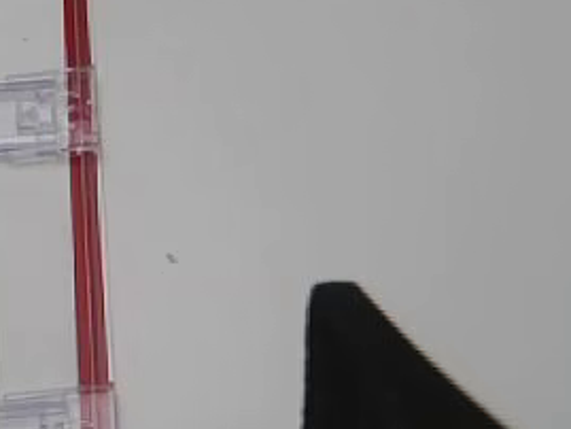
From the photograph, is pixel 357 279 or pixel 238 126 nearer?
pixel 357 279

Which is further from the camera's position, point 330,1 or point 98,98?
point 330,1

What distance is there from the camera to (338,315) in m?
0.111

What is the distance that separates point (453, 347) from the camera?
1.220 feet

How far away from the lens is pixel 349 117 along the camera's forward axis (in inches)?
16.28

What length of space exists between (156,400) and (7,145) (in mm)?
115

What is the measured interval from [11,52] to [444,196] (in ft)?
0.595

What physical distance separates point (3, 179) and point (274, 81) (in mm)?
116

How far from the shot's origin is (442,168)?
406 mm

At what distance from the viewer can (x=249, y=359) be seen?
36.2cm

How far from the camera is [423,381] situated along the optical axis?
98 millimetres

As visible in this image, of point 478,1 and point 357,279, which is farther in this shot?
point 478,1

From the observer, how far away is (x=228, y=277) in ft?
1.233

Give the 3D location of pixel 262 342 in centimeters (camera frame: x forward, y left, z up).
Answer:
(36.5, 0.8, -4.3)

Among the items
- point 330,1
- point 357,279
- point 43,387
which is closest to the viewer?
point 43,387

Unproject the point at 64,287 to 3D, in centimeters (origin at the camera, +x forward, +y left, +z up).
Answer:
(36.7, 7.8, -2.6)

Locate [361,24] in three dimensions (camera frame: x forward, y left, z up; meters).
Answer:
(0.438, -0.033, 0.080)

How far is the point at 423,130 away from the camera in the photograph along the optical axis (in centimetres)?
41.4

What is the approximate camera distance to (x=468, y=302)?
1.249 ft

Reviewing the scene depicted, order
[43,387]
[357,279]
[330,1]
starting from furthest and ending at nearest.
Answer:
[330,1]
[357,279]
[43,387]

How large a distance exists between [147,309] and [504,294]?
0.409ft

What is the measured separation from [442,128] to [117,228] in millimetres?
133

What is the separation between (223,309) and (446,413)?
0.279 meters
